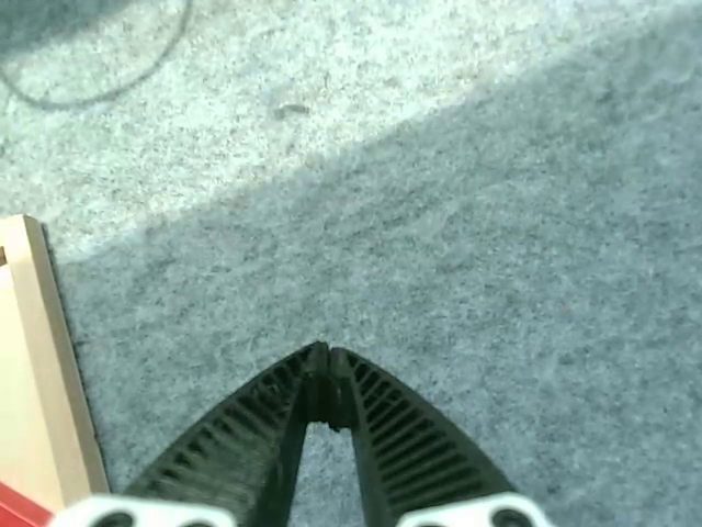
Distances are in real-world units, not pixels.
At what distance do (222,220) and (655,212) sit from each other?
0.469 feet

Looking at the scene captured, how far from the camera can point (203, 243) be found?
0.575 feet

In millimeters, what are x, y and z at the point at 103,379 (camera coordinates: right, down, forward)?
(-89, 40, 171)

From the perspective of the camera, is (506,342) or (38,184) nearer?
(506,342)

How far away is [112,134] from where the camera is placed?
0.190 m

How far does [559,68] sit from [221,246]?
132 mm

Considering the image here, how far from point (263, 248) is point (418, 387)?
70 mm

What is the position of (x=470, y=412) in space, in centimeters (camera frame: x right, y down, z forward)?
(3.3, 4.5, 15.2)

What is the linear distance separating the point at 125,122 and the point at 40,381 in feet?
0.322

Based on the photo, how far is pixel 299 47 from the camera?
0.185m

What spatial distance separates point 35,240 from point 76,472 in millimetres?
82

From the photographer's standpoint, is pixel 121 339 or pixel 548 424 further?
pixel 121 339

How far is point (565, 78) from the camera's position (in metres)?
0.168

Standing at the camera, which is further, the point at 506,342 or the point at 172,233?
the point at 172,233

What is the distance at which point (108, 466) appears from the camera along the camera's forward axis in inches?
6.49

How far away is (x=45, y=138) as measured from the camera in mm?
194

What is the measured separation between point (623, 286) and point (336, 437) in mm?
100

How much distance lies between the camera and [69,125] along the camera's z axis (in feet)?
0.636

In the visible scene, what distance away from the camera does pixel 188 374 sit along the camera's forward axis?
0.167 m

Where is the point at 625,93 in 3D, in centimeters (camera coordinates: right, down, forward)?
(8.7, -5.6, 16.4)

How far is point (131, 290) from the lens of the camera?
0.577 feet
